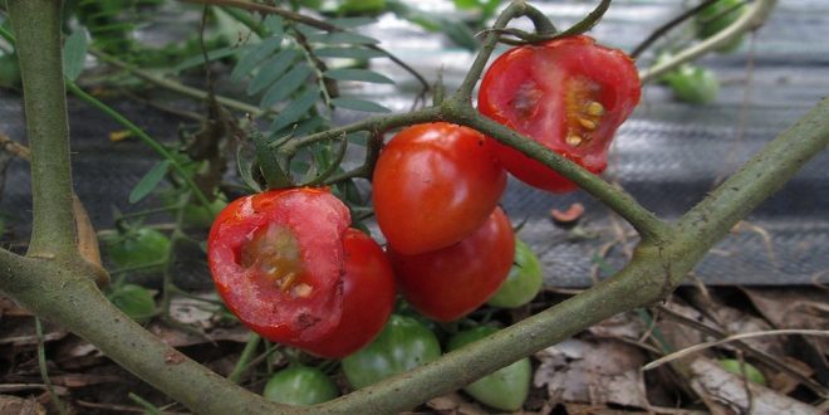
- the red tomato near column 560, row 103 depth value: 253mm
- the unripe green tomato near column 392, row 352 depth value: 276mm
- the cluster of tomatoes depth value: 247mm
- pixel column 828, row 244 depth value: 358mm
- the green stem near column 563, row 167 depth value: 235mm
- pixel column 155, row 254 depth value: 326mm
